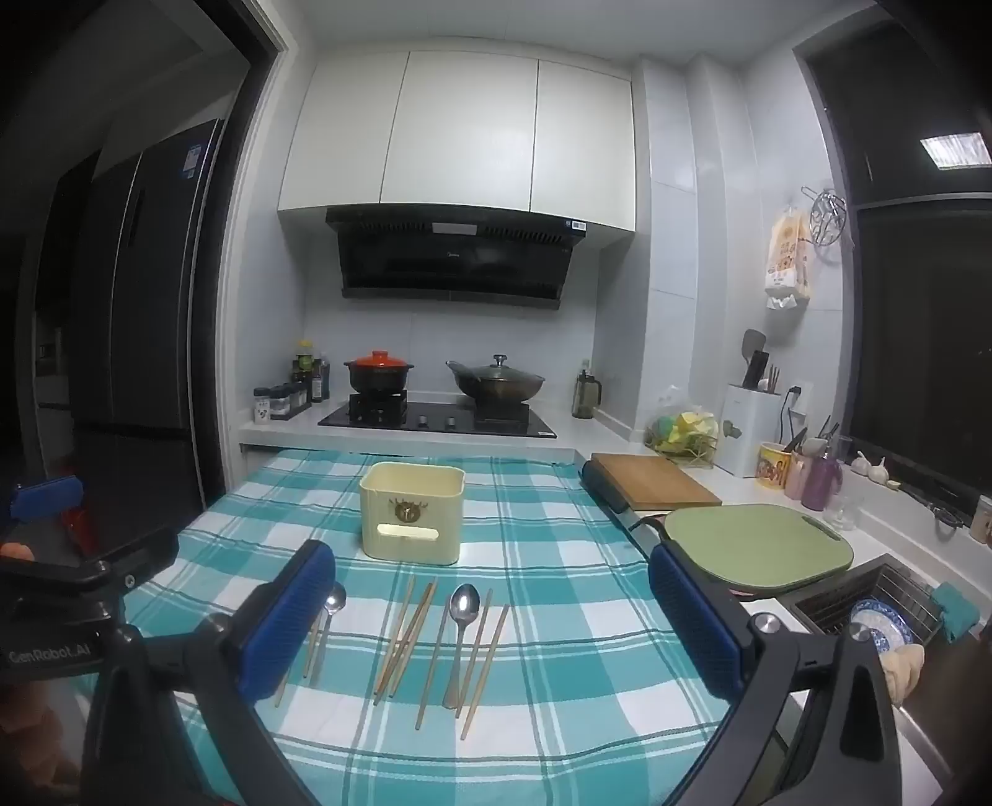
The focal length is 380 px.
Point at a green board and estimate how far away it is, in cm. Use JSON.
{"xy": [769, 549], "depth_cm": 49.2}
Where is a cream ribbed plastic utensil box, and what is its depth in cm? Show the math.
Pixel: (411, 504)
Endpoints: (361, 509), (462, 517)
Size in the image = sqrt((462 - 361)^2 + (517 - 509)^2) = 101 px
Actual size: about 15.7 cm
Depth = focal length * actual size / size in the image = 380 * 15.7 / 101 = 59.1 cm
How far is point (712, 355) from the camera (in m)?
1.024
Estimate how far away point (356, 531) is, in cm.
64.8
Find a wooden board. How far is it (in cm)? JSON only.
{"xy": [649, 482], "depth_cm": 77.7}
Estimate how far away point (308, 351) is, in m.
1.416
